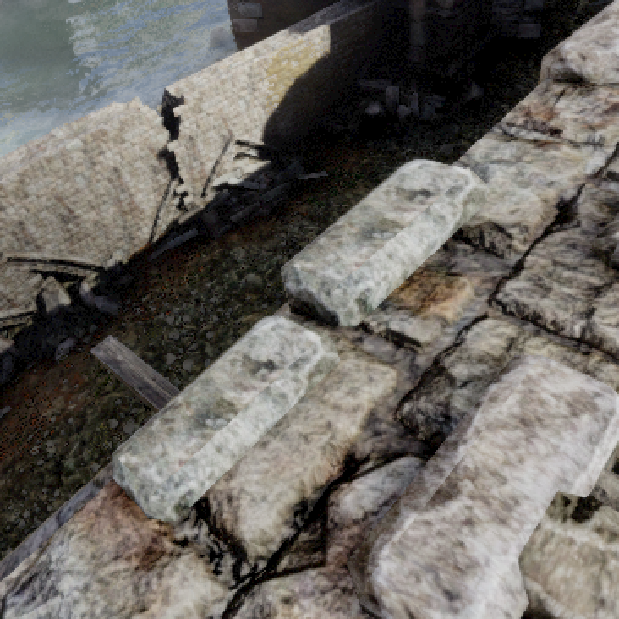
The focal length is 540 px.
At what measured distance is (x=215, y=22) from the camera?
23.5m

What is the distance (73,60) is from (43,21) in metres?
5.02

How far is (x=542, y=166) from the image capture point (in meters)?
1.68

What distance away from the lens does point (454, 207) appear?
153 centimetres

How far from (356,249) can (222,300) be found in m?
9.01

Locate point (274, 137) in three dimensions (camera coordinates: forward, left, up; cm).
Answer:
(1202, 80, 397)

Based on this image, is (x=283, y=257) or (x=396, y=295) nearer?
(x=396, y=295)

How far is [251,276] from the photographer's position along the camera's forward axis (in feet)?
34.5

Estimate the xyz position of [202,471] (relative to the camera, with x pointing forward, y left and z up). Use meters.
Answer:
(1.18, 0.23, -0.33)

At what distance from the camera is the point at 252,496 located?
3.83 ft

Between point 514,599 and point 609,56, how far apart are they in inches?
71.3

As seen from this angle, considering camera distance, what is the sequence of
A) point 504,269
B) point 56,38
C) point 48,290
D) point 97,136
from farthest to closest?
point 56,38
point 48,290
point 97,136
point 504,269

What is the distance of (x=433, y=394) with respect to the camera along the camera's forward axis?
4.12ft

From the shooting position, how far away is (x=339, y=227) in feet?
4.93

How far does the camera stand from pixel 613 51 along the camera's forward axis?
6.13ft

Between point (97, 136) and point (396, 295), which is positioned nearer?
point (396, 295)

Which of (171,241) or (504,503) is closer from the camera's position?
(504,503)

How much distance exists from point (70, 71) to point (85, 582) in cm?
2808

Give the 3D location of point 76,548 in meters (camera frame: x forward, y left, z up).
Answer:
(1.15, 0.47, -0.48)

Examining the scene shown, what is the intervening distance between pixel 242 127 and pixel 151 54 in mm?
15443

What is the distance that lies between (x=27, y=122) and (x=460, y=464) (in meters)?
26.1

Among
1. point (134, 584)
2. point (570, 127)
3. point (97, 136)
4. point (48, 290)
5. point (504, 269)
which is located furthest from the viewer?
point (48, 290)

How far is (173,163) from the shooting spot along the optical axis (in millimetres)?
10945
